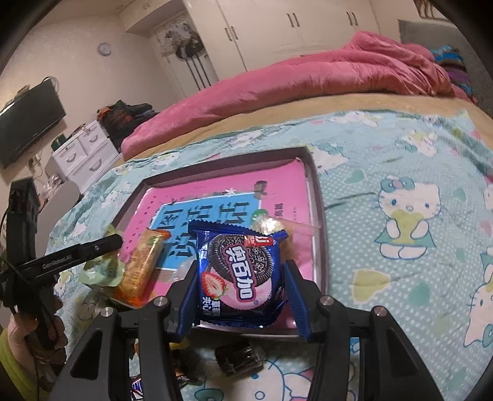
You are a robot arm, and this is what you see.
Set the gripper width for the strawberry Oreo pack: how wide is it, in inches? Reply in plain English. -> The physical width of the strawberry Oreo pack comes out to 1.9 inches.
Between the strawberry Oreo pack and the pink duvet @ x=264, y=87, which is further from where the shot was taken? Reply in plain English. -> Given the pink duvet and the strawberry Oreo pack, the farther one from the lens is the pink duvet.
